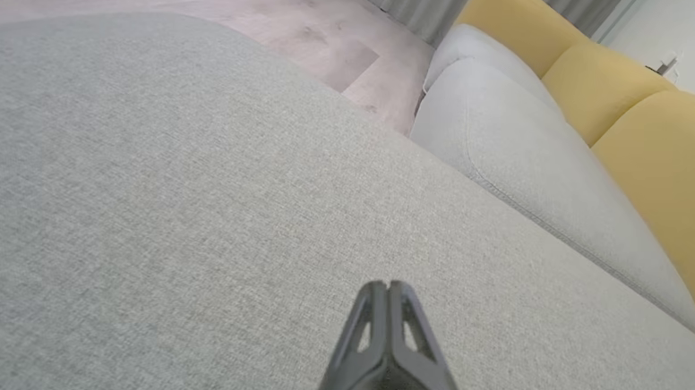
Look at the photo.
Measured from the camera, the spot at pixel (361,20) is 2.8 metres away.
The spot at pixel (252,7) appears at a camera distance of 1.8 metres.
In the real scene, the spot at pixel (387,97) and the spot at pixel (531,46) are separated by 1.3 metres, point to point.
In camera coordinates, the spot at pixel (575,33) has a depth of 2.6 metres.
